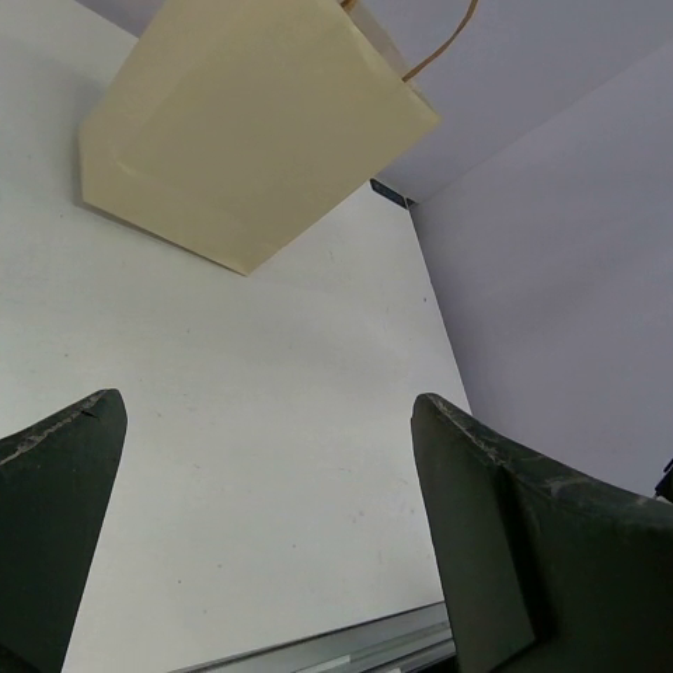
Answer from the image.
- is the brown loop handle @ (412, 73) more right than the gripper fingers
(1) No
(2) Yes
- (2)
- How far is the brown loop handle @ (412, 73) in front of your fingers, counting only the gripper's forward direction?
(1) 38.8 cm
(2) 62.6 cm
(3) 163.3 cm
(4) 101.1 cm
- (1)
